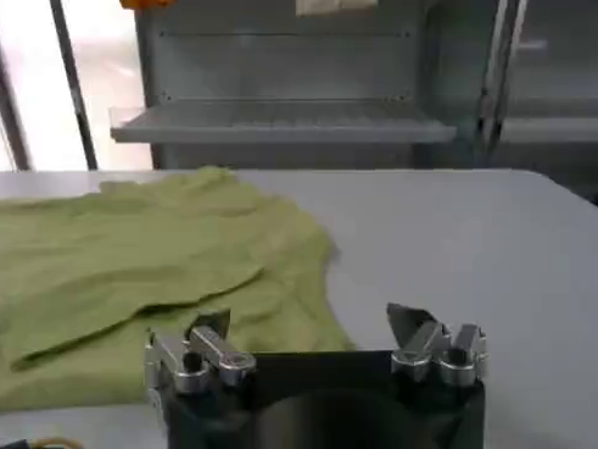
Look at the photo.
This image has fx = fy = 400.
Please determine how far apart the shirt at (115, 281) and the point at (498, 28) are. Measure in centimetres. 91 cm
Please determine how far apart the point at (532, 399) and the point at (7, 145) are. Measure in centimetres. 205 cm
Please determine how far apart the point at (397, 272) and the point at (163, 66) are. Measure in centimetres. 128 cm
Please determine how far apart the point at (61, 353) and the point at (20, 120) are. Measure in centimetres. 182 cm
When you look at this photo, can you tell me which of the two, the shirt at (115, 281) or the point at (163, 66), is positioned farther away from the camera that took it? The point at (163, 66)
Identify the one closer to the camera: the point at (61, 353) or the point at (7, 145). The point at (61, 353)
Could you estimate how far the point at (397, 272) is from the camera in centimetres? 31 cm
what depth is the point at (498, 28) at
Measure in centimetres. 85 cm
